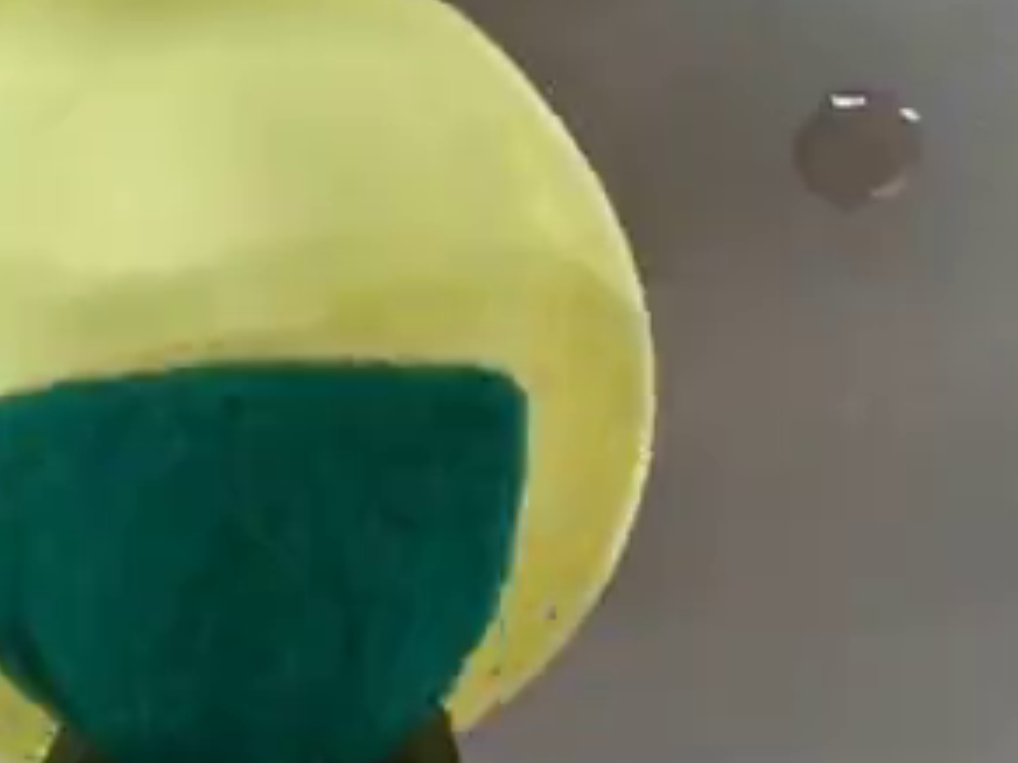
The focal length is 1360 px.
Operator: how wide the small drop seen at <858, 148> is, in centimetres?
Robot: roughly 1.7 cm
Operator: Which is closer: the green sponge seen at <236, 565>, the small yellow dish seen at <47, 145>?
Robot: Should be the green sponge.
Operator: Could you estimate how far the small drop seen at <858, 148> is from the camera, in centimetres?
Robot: It's 19.0 cm away.
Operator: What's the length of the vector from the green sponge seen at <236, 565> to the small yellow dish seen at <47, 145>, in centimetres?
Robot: They're about 8.1 cm apart.
